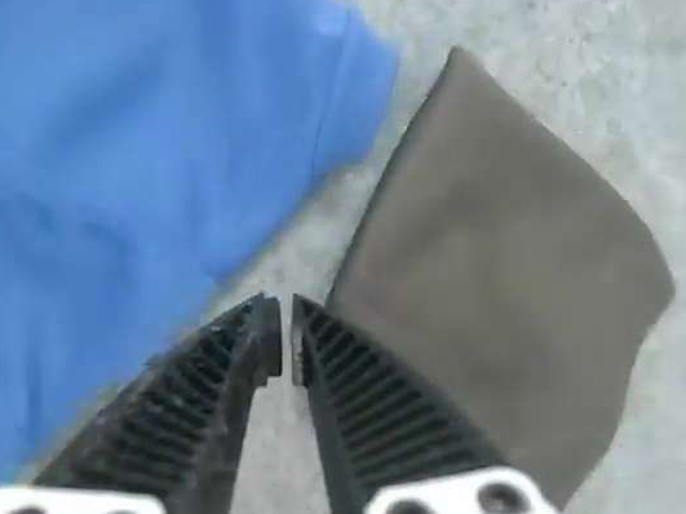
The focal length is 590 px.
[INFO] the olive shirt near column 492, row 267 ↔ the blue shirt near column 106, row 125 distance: 18.2cm.
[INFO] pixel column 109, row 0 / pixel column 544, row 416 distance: 26.8cm.
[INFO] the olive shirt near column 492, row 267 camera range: 28.4cm.
